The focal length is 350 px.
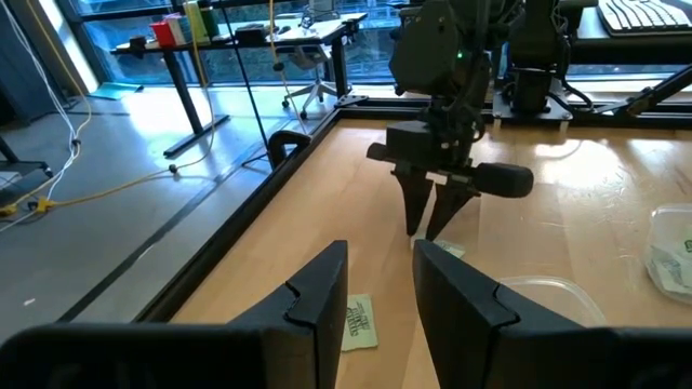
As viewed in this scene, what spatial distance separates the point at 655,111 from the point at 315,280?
0.704 meters

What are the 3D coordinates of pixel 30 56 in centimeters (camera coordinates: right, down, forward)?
(-235.1, -104.8, 256.3)

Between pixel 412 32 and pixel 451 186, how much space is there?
0.154m

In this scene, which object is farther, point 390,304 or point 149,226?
point 149,226

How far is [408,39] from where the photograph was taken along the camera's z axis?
31.5 cm

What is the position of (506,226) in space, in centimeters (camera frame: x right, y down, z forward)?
(18.7, 3.3, 41.5)

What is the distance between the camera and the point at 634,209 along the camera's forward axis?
0.413 metres

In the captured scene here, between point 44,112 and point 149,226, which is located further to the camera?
point 44,112

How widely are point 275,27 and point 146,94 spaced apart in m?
2.107

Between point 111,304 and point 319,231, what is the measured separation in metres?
1.200

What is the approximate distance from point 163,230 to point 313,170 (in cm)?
127.8

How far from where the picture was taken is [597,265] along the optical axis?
0.354 metres

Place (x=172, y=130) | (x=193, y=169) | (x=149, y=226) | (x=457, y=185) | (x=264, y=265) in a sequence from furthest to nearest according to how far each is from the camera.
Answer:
(x=172, y=130) → (x=193, y=169) → (x=149, y=226) → (x=264, y=265) → (x=457, y=185)

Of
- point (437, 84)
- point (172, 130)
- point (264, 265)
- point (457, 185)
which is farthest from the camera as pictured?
point (172, 130)

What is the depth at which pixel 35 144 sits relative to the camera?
2445 mm

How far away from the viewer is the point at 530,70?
1.844 ft

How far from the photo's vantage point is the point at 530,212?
0.429 meters

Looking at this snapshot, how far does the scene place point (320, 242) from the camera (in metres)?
0.438

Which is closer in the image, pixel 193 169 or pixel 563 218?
pixel 563 218

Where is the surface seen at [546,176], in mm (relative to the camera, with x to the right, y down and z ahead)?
(274, -30, 483)

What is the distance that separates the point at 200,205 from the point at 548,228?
1615mm

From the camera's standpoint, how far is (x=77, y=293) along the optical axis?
1313 millimetres

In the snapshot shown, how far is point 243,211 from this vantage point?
472 mm
